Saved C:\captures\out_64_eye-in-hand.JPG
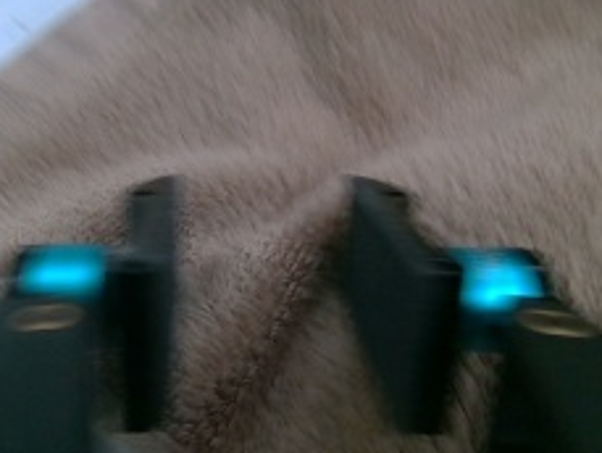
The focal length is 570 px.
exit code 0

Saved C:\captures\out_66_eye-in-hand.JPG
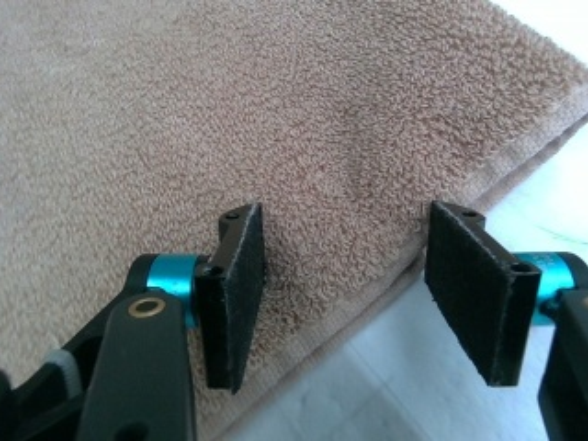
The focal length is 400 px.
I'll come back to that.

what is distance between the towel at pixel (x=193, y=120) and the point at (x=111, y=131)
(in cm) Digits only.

3

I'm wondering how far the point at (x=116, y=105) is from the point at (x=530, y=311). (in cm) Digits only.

14

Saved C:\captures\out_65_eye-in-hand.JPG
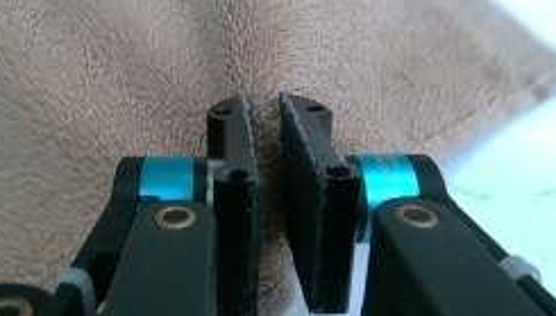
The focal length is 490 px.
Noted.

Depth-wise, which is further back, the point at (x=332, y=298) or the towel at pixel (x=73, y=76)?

towel at pixel (x=73, y=76)

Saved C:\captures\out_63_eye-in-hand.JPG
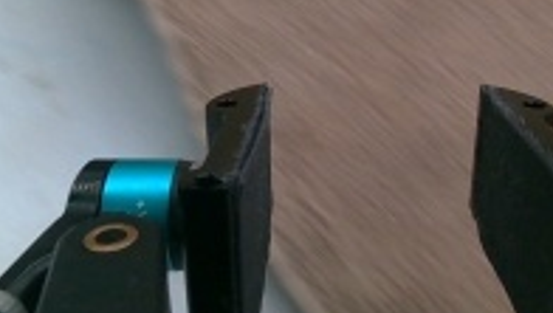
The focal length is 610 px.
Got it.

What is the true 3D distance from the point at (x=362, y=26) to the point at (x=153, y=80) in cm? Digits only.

6

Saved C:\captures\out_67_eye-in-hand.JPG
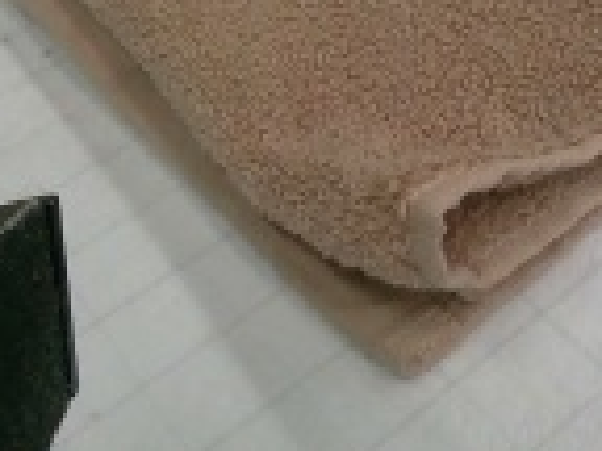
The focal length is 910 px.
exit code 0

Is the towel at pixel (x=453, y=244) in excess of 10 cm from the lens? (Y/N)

Y

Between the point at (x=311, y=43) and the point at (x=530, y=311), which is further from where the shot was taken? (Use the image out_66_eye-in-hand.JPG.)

point at (x=311, y=43)

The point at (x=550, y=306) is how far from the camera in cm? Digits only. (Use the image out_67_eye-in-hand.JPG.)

18

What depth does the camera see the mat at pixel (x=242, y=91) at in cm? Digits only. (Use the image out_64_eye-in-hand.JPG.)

14

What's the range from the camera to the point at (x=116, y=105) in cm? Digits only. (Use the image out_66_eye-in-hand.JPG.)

14

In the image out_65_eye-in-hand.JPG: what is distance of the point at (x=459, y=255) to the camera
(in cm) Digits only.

7

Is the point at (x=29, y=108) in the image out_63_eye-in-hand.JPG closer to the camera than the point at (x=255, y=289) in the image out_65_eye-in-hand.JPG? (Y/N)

N

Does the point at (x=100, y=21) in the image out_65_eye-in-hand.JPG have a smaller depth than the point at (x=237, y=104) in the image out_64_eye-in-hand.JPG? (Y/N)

N

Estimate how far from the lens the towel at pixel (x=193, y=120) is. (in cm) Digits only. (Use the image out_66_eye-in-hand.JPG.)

13

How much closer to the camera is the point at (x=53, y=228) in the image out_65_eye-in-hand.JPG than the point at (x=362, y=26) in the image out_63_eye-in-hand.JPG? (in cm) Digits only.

6

